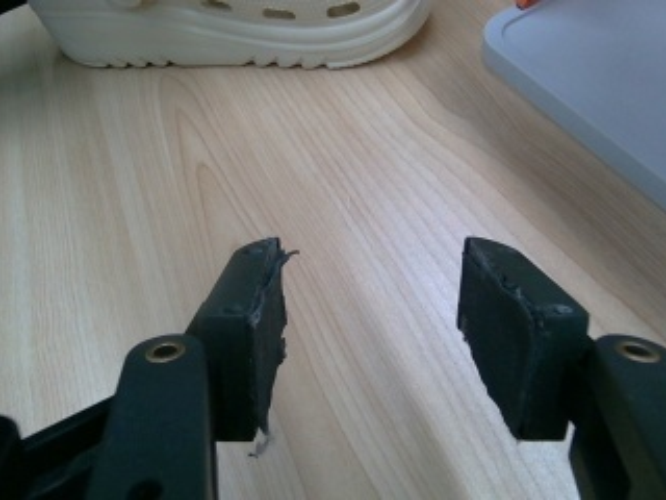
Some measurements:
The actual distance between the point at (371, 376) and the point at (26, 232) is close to 0.20 m.
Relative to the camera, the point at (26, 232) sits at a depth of 0.24 m.
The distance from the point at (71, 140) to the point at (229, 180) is 0.12 m.
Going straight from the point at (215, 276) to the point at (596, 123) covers 0.18 m.
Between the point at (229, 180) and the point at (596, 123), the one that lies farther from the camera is the point at (229, 180).
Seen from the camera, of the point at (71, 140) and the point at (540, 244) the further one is the point at (71, 140).
